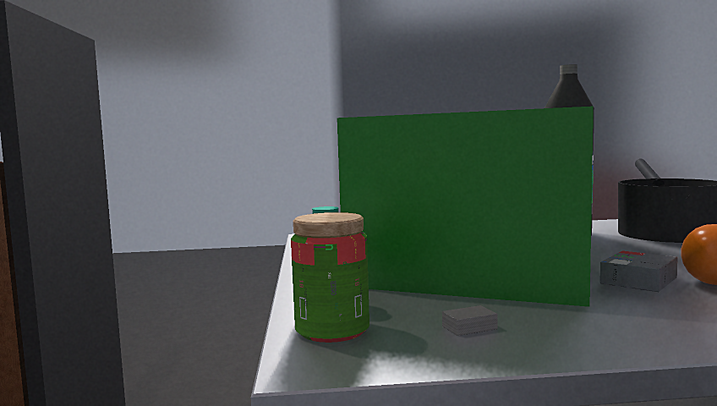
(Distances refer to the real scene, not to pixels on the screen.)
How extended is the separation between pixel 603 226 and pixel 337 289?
79.1 cm

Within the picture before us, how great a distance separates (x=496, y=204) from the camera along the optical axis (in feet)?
2.142

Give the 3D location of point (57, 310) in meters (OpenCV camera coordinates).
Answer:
(-0.900, 0.322, 1.686)

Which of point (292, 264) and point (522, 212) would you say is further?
point (522, 212)

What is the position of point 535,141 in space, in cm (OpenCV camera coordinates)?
(19.7, -6.8, 62.8)

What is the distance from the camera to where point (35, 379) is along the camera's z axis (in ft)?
5.197

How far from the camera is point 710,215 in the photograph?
0.948 m

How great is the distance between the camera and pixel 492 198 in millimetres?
654

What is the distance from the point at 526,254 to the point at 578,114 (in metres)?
0.165

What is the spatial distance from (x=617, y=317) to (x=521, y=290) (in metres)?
0.106

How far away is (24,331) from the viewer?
1566 mm

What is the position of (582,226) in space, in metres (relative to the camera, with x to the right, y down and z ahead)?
(0.246, 0.026, 0.620)

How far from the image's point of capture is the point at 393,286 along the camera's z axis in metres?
0.715

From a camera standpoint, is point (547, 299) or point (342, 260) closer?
point (342, 260)

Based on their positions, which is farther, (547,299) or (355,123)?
(355,123)

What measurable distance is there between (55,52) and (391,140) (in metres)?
1.491

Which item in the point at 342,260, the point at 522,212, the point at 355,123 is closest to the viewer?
the point at 342,260

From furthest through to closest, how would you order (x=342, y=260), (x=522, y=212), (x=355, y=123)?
(x=355, y=123) → (x=522, y=212) → (x=342, y=260)

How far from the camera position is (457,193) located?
66.9cm

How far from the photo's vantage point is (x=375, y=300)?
67.7cm

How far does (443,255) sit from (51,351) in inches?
56.27

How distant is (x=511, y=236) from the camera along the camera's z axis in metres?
0.651

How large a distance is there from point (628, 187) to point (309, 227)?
0.708 meters
